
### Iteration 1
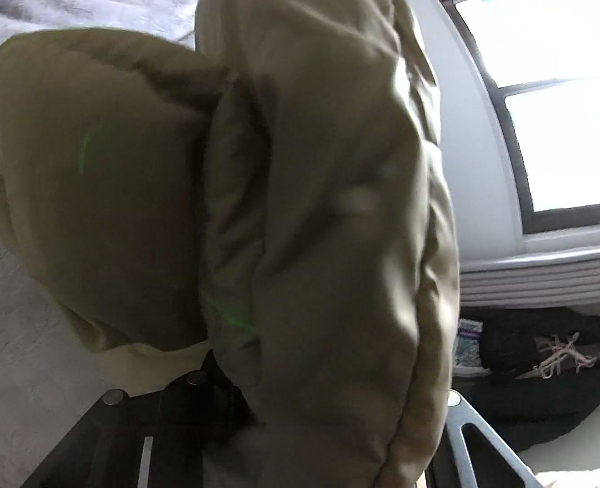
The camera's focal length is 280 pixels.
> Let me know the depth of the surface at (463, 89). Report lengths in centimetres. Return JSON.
{"answer_cm": 92.9}
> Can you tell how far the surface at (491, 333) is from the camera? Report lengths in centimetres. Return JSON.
{"answer_cm": 92.6}

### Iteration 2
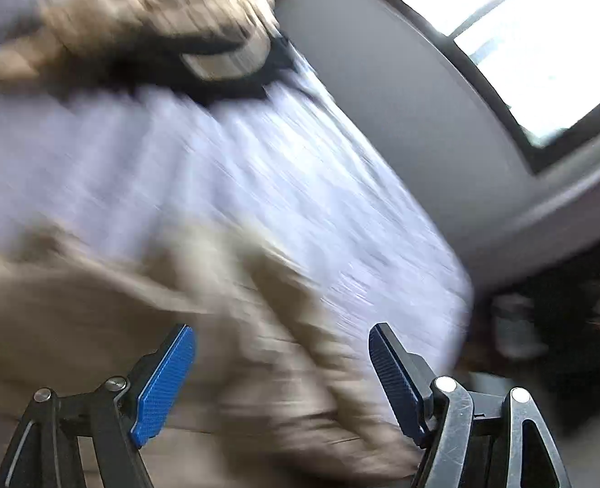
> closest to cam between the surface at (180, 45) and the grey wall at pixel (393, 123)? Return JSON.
{"answer": "surface at (180, 45)"}
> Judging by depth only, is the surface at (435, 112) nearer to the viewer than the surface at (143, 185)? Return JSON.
{"answer": false}
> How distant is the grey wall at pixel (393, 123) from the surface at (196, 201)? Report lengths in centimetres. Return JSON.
{"answer_cm": 86.6}

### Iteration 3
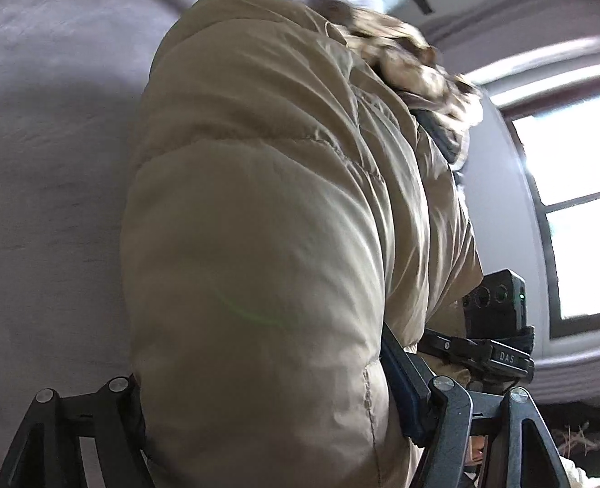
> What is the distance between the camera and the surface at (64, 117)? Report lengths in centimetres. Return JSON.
{"answer_cm": 15.0}
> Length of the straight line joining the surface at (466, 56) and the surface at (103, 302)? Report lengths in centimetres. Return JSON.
{"answer_cm": 191.4}
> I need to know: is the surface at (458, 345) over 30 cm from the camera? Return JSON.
{"answer": false}
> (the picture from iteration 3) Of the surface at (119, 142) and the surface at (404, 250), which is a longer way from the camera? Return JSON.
{"answer": "surface at (119, 142)"}
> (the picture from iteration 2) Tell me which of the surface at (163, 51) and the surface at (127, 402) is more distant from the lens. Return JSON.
{"answer": "surface at (163, 51)"}
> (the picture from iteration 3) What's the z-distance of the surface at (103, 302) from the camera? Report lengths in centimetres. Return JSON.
{"answer_cm": 15.7}
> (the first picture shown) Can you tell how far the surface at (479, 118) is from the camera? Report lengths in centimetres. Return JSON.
{"answer_cm": 91.9}
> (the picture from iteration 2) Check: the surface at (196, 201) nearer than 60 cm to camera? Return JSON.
{"answer": true}
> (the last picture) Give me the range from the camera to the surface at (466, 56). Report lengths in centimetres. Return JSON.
{"answer_cm": 116.6}
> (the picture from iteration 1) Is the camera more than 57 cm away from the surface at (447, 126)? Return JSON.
{"answer": true}
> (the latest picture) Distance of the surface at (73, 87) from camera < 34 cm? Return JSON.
{"answer": true}
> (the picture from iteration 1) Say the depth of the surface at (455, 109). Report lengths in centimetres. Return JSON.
{"answer_cm": 97.4}
